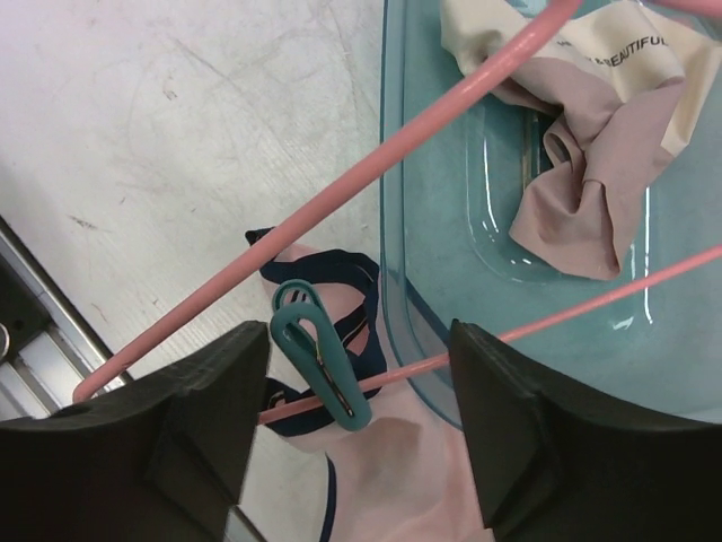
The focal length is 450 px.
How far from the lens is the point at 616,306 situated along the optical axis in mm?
318

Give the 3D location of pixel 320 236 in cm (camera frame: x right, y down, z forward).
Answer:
(-2.6, -2.3, 30.7)

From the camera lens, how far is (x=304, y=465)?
292 mm

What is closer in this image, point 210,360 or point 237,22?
point 210,360

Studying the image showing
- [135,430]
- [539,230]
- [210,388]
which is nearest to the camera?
[135,430]

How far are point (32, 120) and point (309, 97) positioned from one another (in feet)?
0.619

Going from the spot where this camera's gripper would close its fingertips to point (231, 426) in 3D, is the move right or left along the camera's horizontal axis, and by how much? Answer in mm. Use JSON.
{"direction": "left", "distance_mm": 28}

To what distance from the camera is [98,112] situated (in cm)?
30.2

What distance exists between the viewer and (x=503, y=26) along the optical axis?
26.2 centimetres

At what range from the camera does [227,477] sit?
0.105 metres

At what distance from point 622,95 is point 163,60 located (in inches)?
12.71

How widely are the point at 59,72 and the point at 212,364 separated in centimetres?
30.9

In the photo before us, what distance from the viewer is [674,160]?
0.329m

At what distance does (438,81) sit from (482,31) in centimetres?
5.8

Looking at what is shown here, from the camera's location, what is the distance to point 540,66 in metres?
0.260

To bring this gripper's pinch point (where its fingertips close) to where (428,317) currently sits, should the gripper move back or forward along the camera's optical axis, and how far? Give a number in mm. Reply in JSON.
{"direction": "forward", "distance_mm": 155}

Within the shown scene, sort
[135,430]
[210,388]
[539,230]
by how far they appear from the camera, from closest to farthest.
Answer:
[135,430] → [210,388] → [539,230]

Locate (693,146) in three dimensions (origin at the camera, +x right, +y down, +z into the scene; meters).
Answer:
(0.253, -0.093, 0.332)

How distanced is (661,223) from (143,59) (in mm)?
390

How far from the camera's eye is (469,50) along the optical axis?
278 millimetres

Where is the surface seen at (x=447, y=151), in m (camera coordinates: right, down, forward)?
(0.063, -0.084, 0.317)

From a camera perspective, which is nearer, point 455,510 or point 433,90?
point 455,510

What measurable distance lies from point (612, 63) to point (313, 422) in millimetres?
322

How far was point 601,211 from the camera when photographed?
0.916ft

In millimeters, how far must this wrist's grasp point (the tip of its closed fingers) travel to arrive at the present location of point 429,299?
165

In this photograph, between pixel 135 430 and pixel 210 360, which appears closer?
pixel 135 430

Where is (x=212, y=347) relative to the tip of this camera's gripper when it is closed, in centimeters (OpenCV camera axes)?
(-3.4, 0.1, -3.7)
